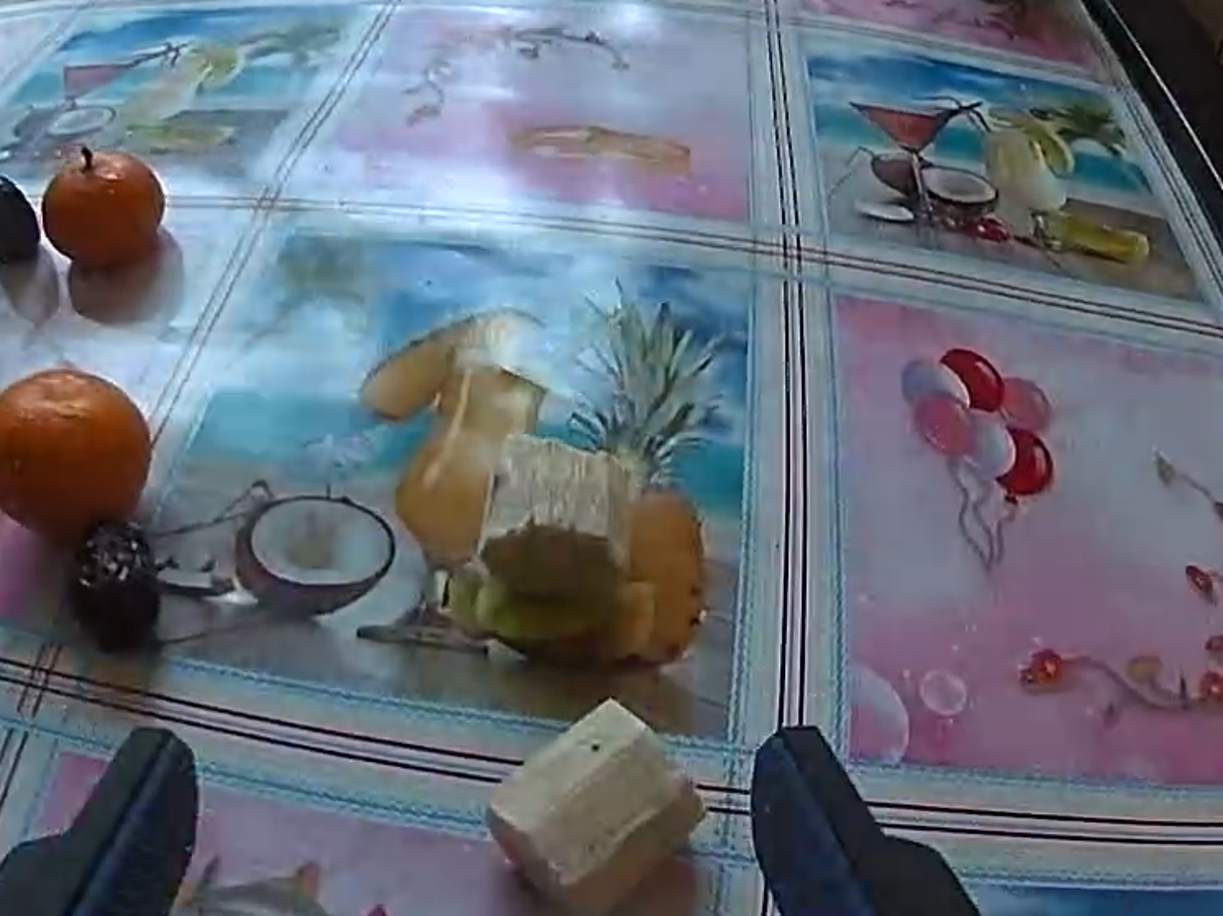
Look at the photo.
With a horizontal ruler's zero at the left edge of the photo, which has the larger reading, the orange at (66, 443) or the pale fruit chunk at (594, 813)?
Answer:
The pale fruit chunk
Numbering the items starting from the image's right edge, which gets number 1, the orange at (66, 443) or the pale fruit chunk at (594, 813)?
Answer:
The pale fruit chunk
